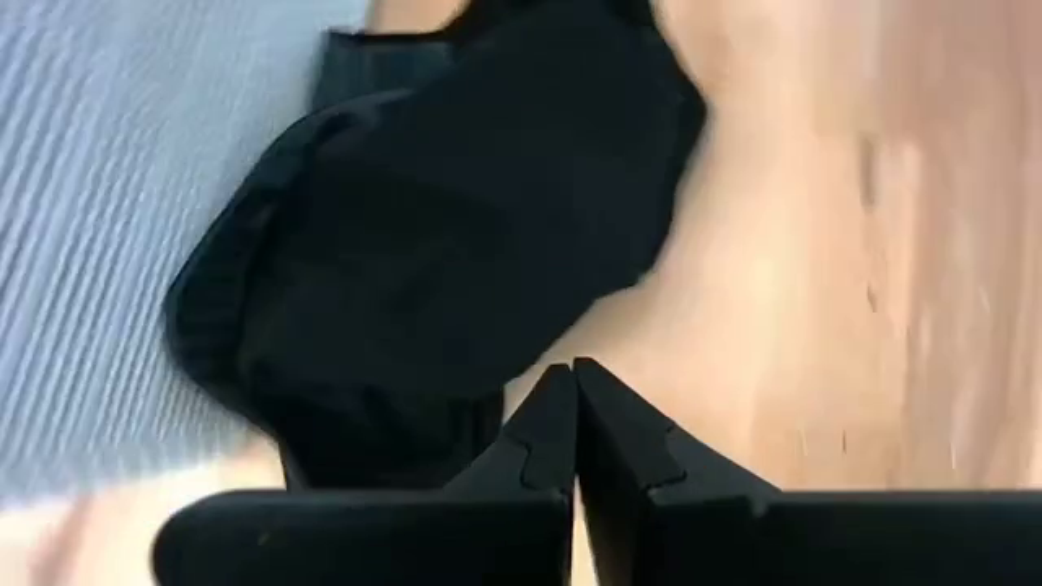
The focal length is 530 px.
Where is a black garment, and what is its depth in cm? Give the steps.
Location: (472, 217)
Opposite edges: (344, 129), (563, 331)
Span in the image = sqrt((563 - 344)**2 + (331 - 129)**2) = 298 px
Real span ~ 10.7 cm
Distance = focal length * real span / span in the image = 530 * 10.7 / 298 = 19.0 cm
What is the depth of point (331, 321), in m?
0.18
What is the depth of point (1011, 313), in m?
0.17
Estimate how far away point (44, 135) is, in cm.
12.0
